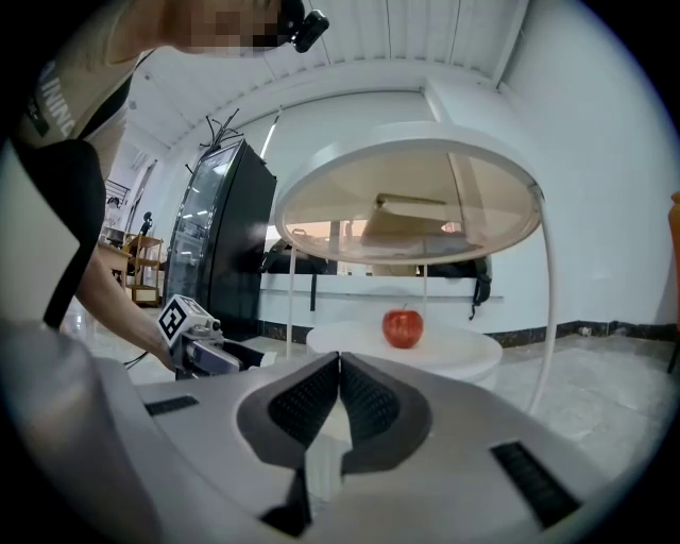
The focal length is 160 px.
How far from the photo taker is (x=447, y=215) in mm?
293

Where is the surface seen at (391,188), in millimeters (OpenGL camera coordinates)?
(92, 156, -272)

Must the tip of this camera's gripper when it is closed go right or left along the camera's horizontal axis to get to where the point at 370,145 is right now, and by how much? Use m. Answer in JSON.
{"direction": "right", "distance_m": 0.032}

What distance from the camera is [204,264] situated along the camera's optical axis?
1.846 ft

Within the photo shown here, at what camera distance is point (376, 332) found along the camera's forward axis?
16.63 inches

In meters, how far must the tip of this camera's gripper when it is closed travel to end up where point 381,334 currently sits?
0.33

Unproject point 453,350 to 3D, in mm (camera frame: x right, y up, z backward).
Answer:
(216, -150, -258)

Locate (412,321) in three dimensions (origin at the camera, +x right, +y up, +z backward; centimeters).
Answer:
(12.9, -8.9, -27.2)

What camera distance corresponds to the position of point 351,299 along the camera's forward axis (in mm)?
821

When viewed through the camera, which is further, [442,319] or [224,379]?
[442,319]

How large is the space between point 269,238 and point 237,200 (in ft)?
1.35

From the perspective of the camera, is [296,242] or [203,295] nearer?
[296,242]

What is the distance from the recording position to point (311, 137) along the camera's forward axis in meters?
1.26

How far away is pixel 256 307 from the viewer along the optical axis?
2.975 feet

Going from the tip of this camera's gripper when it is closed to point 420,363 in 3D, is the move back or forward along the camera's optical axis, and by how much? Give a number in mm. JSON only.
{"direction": "forward", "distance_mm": 114}

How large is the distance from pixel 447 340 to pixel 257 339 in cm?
95.6

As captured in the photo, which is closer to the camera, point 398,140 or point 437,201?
point 398,140

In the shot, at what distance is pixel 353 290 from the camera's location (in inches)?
31.98

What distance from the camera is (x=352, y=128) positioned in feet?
3.90

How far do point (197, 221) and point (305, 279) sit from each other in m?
0.64

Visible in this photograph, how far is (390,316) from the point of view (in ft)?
0.97

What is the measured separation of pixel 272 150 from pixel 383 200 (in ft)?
5.70

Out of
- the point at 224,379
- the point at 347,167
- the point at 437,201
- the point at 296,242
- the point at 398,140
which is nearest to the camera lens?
the point at 224,379

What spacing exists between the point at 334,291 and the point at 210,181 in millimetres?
881

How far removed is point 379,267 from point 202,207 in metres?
0.97

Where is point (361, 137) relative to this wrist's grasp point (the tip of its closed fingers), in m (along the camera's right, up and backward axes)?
(0.025, 0.178, -0.016)

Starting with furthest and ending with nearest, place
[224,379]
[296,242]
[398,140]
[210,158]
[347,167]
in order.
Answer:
[210,158]
[296,242]
[347,167]
[398,140]
[224,379]
